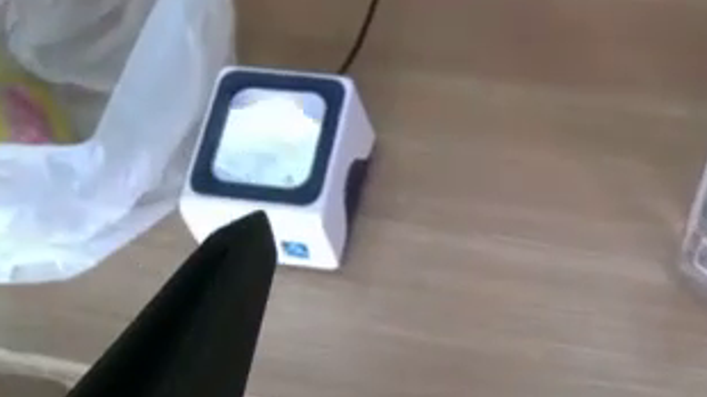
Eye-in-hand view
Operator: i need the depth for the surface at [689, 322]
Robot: Approximately 17.0 inches.
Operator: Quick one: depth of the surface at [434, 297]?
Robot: It's roughly 18.7 inches from the lens.
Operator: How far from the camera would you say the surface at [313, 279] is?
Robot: Maybe 19.6 inches.
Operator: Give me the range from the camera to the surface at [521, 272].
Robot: I'd estimate 18.6 inches.
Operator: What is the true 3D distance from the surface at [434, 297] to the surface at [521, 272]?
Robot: Looks like 2.3 inches.
